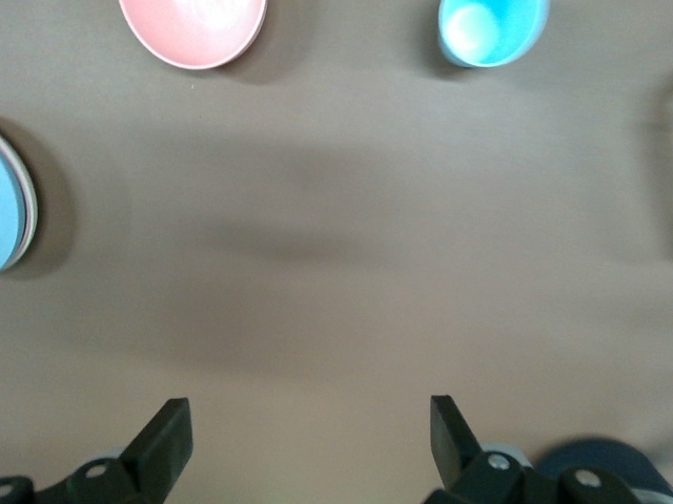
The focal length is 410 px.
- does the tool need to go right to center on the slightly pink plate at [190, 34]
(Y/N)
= N.
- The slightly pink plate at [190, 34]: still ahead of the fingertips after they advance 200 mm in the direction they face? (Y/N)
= Y.
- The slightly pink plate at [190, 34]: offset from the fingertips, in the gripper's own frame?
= Left: 135 mm, up: 250 mm, forward: 272 mm.
